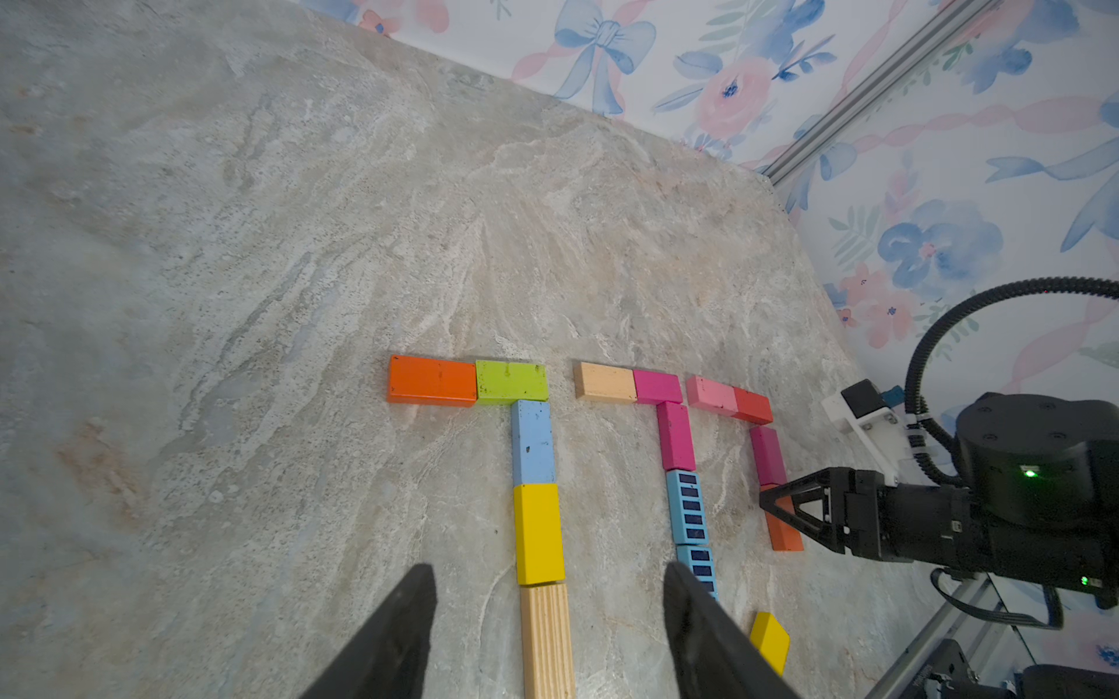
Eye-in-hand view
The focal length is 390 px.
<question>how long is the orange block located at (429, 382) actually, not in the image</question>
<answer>about 0.06 m</answer>
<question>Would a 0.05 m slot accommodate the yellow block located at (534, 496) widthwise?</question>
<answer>yes</answer>
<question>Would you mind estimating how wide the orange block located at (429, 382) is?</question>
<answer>about 0.03 m</answer>
